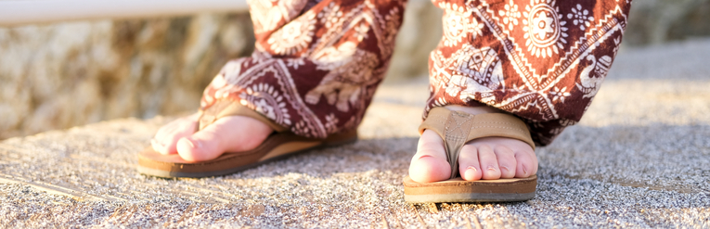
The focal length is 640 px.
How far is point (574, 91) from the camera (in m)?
0.521
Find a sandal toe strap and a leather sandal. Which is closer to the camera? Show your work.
Sandal toe strap: pixel (471, 130), depth ≈ 53.3 cm
Leather sandal: pixel (236, 159), depth ≈ 60.5 cm
Comparison: 53.3 < 60.5
Closer: sandal toe strap
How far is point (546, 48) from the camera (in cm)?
52.1
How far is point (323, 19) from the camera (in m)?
0.647
